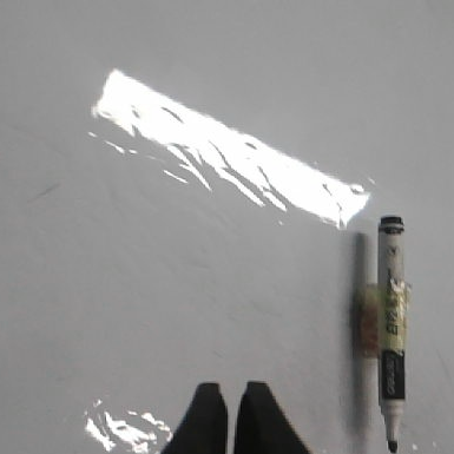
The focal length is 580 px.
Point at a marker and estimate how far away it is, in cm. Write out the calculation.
Location: (393, 291)
Opposite edges: (391, 216), (393, 452)
Size in the image = √((393 − 391)² + (452 − 216)²) = 236 px
Actual size ≈ 13.5 cm
Distance = focal length × actual size ÷ size in the image = 580 × 13.5 ÷ 236 = 33.2 cm
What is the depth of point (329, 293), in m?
0.35
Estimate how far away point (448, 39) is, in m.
0.41
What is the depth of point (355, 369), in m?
0.35
